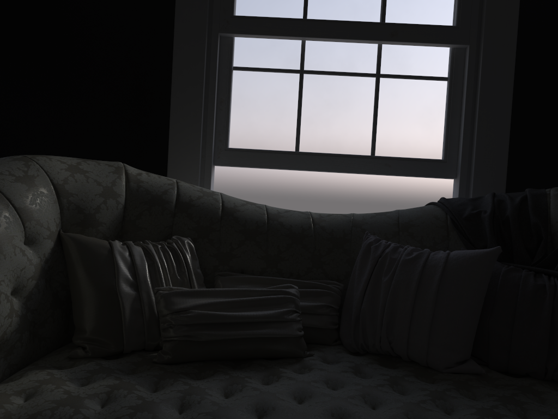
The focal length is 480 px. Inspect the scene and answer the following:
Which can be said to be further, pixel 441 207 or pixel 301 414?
pixel 441 207

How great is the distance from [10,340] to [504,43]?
104 inches

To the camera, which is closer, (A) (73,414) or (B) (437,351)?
(A) (73,414)

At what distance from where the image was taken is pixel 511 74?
258 cm

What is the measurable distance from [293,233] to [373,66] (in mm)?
1182

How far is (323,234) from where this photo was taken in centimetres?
214

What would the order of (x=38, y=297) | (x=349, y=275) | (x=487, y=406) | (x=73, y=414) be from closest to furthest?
1. (x=73, y=414)
2. (x=487, y=406)
3. (x=38, y=297)
4. (x=349, y=275)

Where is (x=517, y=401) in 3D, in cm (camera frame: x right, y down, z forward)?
(70, 54, 142)

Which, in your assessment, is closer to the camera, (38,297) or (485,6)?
(38,297)

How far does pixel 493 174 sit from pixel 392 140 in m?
0.57

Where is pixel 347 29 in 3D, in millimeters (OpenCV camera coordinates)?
(372, -1030, 2629)

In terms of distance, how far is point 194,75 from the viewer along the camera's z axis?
2632mm

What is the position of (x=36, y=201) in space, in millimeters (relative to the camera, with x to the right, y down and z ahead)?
(-852, -62, 1695)

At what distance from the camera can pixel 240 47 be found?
2.73 m

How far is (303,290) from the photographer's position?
193 centimetres

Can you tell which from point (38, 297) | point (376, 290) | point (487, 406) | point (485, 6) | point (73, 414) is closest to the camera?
point (73, 414)

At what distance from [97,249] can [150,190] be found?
0.42 metres

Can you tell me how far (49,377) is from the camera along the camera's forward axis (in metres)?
1.40

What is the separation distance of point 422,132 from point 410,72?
13.3 inches

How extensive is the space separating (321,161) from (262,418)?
1686mm

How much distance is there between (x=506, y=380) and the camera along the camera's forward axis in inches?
63.3

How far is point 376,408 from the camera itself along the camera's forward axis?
4.53ft

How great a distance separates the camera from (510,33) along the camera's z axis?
101 inches
